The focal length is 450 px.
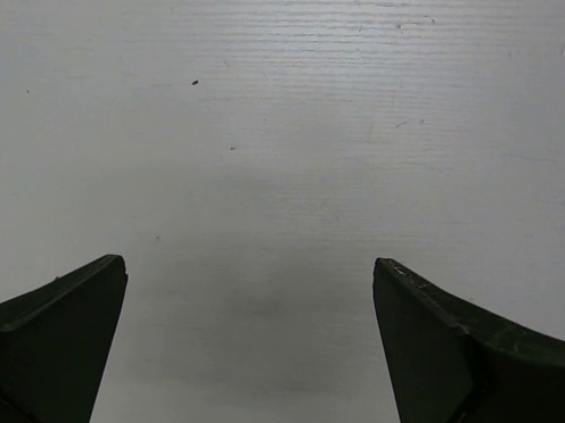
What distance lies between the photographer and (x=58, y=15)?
259 millimetres

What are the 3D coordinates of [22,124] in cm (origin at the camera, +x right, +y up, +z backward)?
(-16.3, 5.5, -27.1)

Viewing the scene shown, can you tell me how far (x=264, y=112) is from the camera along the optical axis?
26.4 cm

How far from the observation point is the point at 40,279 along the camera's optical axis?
0.946 feet

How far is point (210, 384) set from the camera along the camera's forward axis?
0.968ft

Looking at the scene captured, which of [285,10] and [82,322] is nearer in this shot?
[82,322]

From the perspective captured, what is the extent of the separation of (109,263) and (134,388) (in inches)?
7.88

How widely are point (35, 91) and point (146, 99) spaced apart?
7.0cm

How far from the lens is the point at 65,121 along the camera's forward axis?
0.885 ft

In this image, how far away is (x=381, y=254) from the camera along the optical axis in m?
0.275

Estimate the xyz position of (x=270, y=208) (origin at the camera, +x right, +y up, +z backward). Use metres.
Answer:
(-0.008, 0.002, -0.273)

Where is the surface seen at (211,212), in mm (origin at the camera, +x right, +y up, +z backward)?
(-44, 0, -275)

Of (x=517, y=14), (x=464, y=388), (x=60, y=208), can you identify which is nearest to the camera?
(x=464, y=388)

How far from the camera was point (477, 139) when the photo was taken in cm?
26.1

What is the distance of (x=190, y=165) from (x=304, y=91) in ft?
0.265

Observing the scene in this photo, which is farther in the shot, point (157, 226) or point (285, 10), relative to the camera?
point (157, 226)

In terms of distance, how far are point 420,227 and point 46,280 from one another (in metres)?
0.243

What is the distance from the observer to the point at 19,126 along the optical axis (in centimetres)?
27.2

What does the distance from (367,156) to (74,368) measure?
20.0 cm

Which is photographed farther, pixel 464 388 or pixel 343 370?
pixel 343 370

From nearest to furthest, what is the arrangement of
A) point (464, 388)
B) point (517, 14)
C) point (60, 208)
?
point (464, 388) → point (517, 14) → point (60, 208)

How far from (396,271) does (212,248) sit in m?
0.168

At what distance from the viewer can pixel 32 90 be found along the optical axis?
0.267 meters
